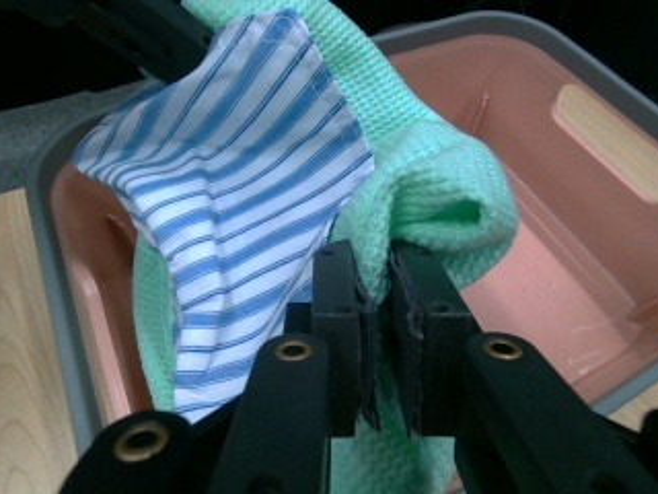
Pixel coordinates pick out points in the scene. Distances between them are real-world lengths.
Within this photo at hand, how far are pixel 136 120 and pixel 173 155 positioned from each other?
1.5cm

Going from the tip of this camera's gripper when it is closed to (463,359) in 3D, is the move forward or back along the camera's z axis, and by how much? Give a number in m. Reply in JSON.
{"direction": "back", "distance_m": 0.042}

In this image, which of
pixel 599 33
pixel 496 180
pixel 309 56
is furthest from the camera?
pixel 599 33

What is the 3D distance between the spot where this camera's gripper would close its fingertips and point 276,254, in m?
0.03

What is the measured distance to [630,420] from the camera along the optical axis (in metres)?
0.22

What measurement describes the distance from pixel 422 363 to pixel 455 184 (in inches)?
1.67

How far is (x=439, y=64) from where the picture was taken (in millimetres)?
259

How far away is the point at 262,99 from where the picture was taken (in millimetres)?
131

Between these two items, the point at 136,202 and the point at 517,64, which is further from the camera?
the point at 517,64

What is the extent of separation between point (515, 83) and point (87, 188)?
242 mm

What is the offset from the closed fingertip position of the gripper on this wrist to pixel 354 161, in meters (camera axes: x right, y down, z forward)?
(-0.003, -0.031, 0.005)

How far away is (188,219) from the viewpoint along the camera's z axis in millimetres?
120

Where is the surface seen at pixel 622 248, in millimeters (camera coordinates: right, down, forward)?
(161, 1, 243)

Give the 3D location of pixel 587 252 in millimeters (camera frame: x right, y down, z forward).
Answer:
(153, 3, 263)

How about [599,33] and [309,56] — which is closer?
[309,56]

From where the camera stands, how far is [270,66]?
0.13 metres

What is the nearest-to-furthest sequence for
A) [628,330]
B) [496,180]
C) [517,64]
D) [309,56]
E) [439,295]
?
[439,295] < [496,180] < [309,56] < [628,330] < [517,64]

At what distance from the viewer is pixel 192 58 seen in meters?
0.12

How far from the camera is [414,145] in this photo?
4.21 inches

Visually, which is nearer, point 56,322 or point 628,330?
point 56,322

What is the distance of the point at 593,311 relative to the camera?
0.24 meters

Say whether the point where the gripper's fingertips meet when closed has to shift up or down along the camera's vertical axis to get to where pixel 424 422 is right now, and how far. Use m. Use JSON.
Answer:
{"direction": "down", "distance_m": 0.022}

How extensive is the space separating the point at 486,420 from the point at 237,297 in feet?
0.22

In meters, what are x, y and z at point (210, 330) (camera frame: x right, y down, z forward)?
(-0.028, 0.020, 0.105)

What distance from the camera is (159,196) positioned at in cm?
12.2
